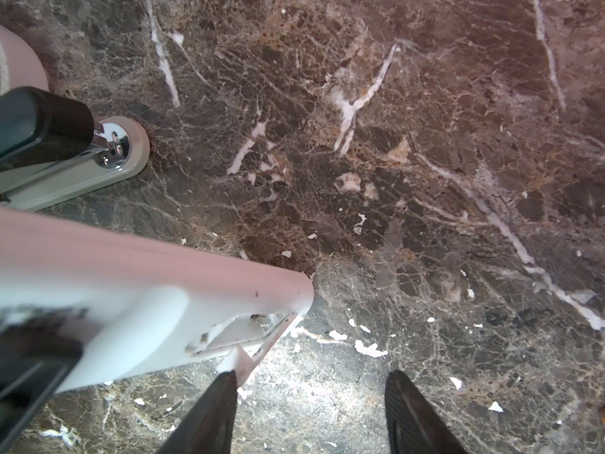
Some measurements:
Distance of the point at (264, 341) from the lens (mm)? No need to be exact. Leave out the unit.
137

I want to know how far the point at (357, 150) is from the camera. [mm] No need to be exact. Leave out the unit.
171

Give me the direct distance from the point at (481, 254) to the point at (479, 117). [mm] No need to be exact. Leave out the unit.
79

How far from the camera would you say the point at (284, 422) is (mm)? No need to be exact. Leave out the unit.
181

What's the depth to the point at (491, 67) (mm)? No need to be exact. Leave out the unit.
161

